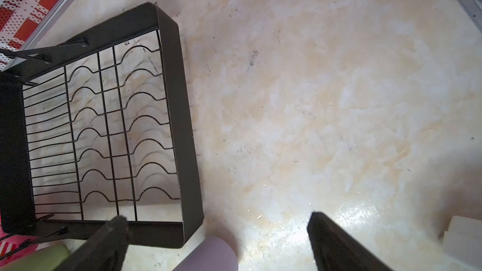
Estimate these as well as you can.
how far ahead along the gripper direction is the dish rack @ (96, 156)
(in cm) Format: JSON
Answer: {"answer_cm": 22.3}
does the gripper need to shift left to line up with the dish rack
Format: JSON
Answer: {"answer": true}
